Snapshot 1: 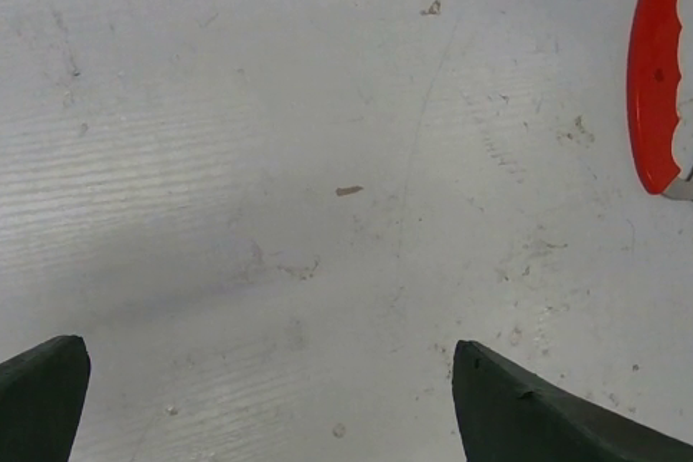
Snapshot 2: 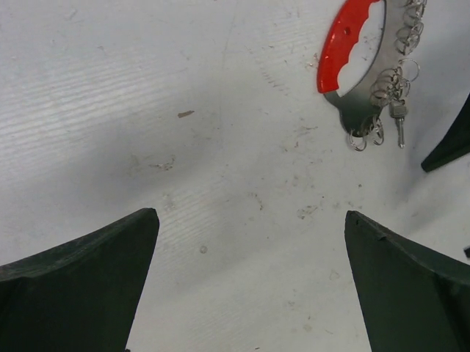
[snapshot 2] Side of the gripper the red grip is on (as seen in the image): right
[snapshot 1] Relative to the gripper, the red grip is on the right.
